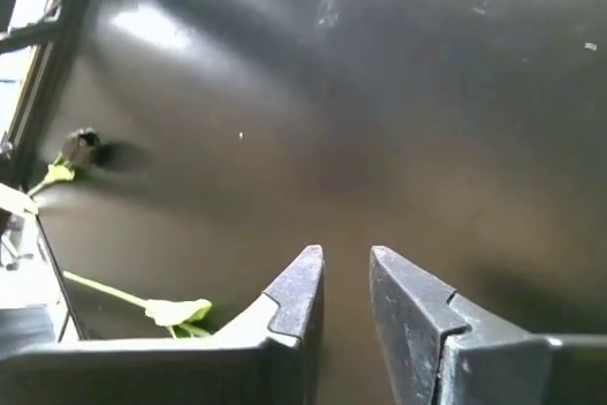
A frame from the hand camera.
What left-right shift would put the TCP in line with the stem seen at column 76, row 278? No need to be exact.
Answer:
Should be 11 inches to the left.
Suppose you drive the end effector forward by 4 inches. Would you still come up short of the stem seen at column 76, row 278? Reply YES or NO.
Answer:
YES
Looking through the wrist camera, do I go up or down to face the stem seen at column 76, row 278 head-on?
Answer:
Down, in the image.
